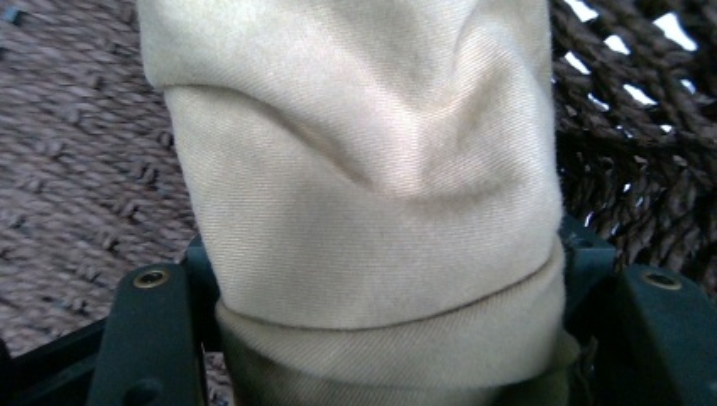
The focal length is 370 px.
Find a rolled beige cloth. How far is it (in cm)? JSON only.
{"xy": [364, 188], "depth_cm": 6.2}
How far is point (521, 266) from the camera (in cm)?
6.5
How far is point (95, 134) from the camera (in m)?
0.12
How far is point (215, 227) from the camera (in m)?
0.07
